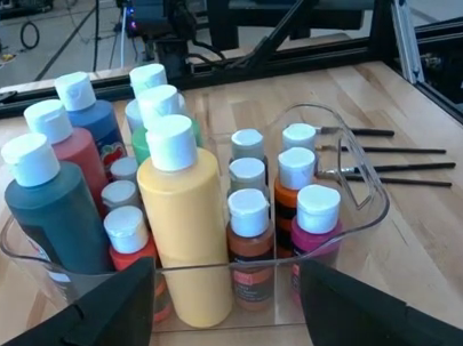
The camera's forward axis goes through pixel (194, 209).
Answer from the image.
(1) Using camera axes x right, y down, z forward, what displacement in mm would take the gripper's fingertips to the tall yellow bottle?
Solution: -18, -38, 99
